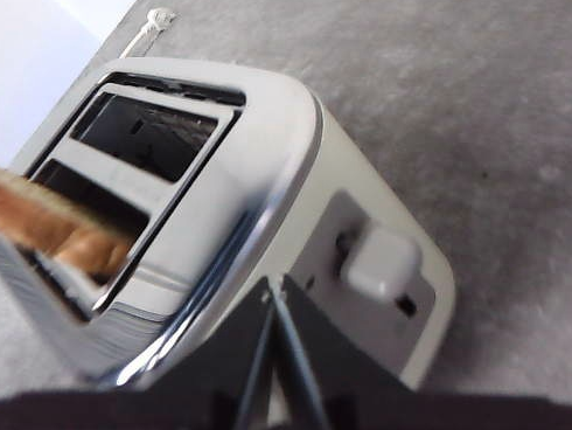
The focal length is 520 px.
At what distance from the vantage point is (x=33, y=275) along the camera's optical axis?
0.256 metres

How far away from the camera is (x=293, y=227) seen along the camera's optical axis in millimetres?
199

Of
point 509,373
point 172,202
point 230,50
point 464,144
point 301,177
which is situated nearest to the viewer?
point 301,177

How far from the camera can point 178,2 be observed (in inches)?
32.94

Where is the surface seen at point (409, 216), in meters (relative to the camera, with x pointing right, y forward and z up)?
(0.064, 0.274, -0.001)

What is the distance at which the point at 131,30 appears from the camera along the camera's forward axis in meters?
0.895

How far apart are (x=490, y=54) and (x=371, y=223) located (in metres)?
0.258

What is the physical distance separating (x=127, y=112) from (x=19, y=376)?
35.4cm

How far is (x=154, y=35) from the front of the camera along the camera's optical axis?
32.23 inches

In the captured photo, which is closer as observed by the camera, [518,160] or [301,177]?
[301,177]

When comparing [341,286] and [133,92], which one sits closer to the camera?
[341,286]

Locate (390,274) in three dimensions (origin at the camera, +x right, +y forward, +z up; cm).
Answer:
(3.9, 20.1, -2.2)

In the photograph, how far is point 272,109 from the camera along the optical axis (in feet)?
0.712

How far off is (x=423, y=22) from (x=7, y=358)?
1.792ft

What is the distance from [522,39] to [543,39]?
0.015 meters

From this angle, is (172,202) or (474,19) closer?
(172,202)

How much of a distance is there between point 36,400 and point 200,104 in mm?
211

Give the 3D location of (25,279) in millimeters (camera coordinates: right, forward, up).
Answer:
(-129, 262, -32)

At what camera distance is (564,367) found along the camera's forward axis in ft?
0.903

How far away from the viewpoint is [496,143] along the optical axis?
364mm

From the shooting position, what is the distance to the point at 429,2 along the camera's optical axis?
1.574ft

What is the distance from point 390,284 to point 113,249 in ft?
0.398

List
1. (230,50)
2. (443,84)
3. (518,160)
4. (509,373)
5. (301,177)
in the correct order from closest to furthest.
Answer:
(301,177), (509,373), (518,160), (443,84), (230,50)
